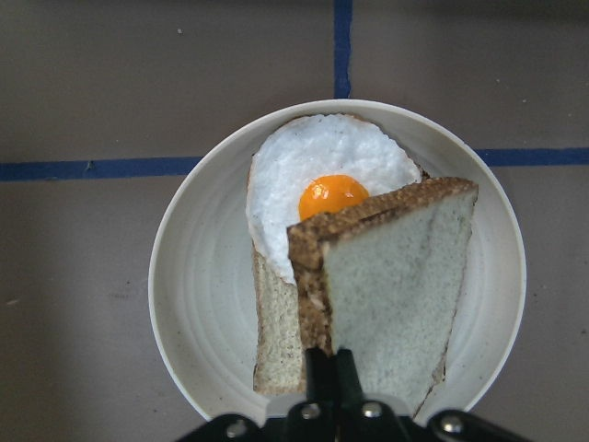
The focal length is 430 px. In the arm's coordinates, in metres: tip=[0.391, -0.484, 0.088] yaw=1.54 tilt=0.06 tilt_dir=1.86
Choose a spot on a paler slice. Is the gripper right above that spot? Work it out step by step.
Paler slice: pixel (276, 351)
Going straight down, the gripper lands at: (308, 304)
Offset right in the picture ≈ -0.019 m
Offset up in the picture ≈ -0.020 m
Picture right, in the arm's axes = (cos(yaw), sin(yaw)) = (cos(1.54), sin(1.54)) = (0.031, 1.000)
Picture up, in the arm's axes = (-sin(yaw), cos(yaw)) = (-1.000, 0.031)
Move = offset right × picture right + offset up × picture up = -0.019 × (0.031, 1.000) + (-0.020) × (-1.000, 0.031) = (0.019, -0.020) m
Target = tip + move = (0.391, -0.484) + (0.019, -0.020) = (0.410, -0.504) m
Length of the move = √(0.019² + (-0.020)²) = 0.028 m
Lined up (within 0.02 m)? 0.028 ≥ 0.02, so no
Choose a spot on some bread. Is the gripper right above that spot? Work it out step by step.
Bread: pixel (397, 276)
Going straight down, the gripper lands at: (308, 304)
Offset right in the picture ≈ 0.025 m
Offset up in the picture ≈ 0.038 m
Picture right, in the arm's axes = (cos(yaw), sin(yaw)) = (cos(1.54), sin(1.54)) = (0.031, 1.000)
Picture up, in the arm's axes = (-sin(yaw), cos(yaw)) = (-1.000, 0.031)
Move = offset right × picture right + offset up × picture up = 0.025 × (0.031, 1.000) + 0.038 × (-1.000, 0.031) = (-0.037, 0.026) m
Target = tip + move = (0.391, -0.484) + (-0.037, 0.026) = (0.354, -0.458) m
Length of the move = √((-0.037)² + 0.026²) = 0.045 m
Lined up (within 0.02 m)? 0.045 ≥ 0.02, so no
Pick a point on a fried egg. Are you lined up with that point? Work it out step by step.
Fried egg: pixel (322, 180)
Going straight down, the gripper lands at: (308, 304)
Offset right in the picture ≈ 0.006 m
Offset up in the picture ≈ 0.072 m
Picture right, in the arm's axes = (cos(yaw), sin(yaw)) = (cos(1.54), sin(1.54)) = (0.031, 1.000)
Picture up, in the arm's axes = (-sin(yaw), cos(yaw)) = (-1.000, 0.031)
Move = offset right × picture right + offset up × picture up = 0.006 × (0.031, 1.000) + 0.072 × (-1.000, 0.031) = (-0.072, 0.008) m
Target = tip + move = (0.391, -0.484) + (-0.072, 0.008) = (0.319, -0.476) m
Length of the move = √((-0.072)² + 0.008²) = 0.072 m
Lined up (within 0.02 m)? 0.072 ≥ 0.02, so no
